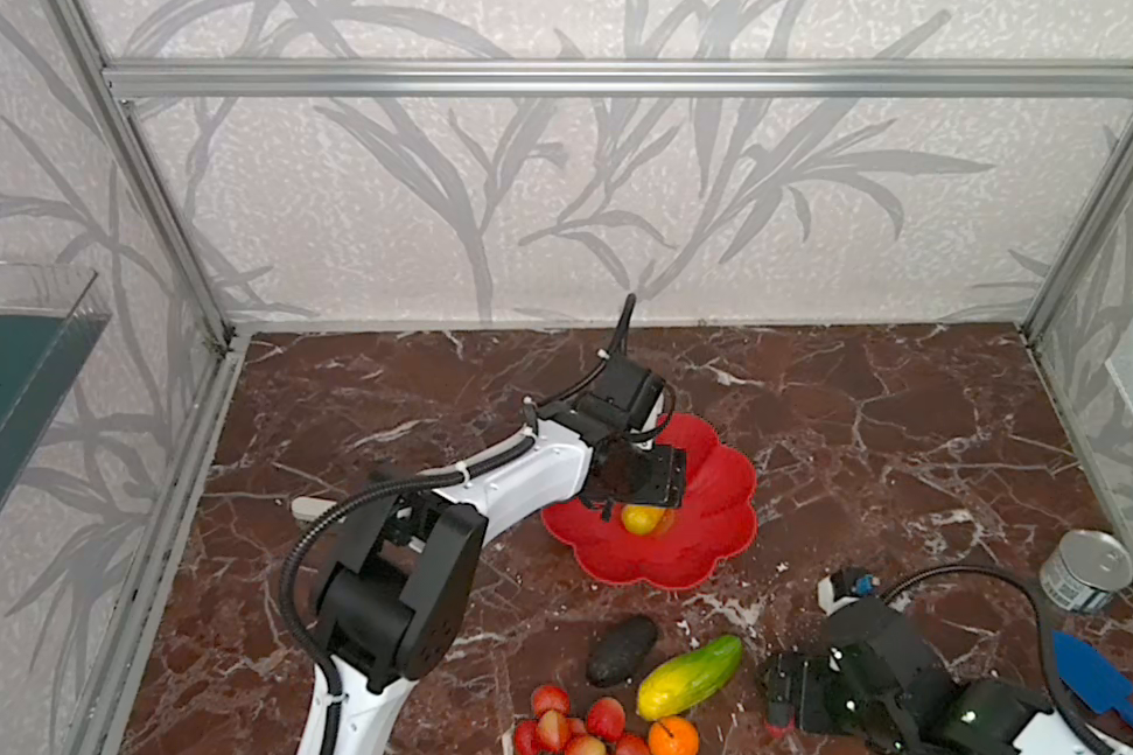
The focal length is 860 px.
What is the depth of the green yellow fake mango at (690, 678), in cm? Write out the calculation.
Edges: (636, 711), (743, 645)
Real size: about 13.0 cm
Size in pixels = sqrt((743 - 636)^2 + (711 - 645)^2) = 126 px
Distance from the camera = focal length * real size / size in pixels = 860 * 13.0 / 126 = 88.7 cm
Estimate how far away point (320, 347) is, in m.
1.217
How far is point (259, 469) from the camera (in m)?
1.088
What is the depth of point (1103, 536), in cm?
95.1
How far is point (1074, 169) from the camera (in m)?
1.090
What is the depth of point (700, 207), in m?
1.136
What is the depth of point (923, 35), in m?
0.958
